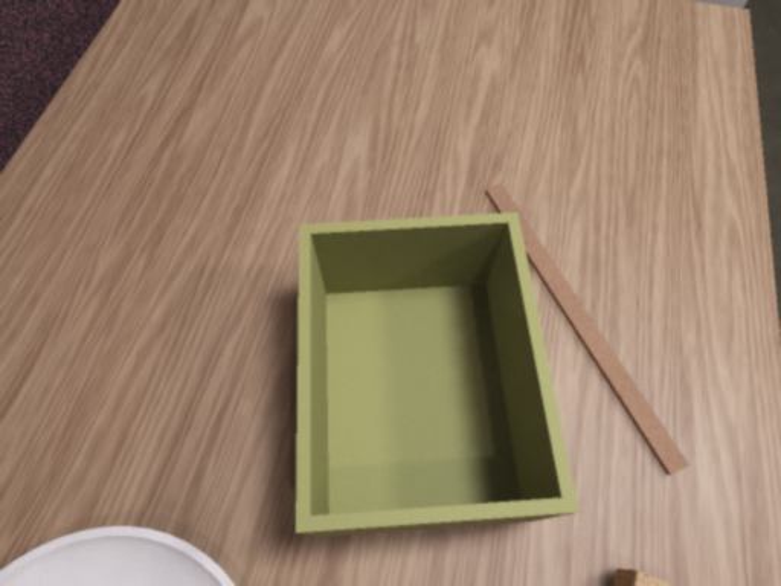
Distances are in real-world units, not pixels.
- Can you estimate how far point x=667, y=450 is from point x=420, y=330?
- 18 cm
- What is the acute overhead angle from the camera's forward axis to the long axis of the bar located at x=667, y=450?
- 24 deg
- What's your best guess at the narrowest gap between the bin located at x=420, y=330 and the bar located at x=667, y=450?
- 3 cm
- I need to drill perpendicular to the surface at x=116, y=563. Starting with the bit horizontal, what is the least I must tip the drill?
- 59 deg
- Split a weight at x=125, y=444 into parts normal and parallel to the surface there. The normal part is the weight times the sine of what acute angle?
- 90 deg
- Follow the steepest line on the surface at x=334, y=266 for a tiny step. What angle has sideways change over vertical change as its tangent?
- 0 deg
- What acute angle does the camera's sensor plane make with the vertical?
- 64 deg
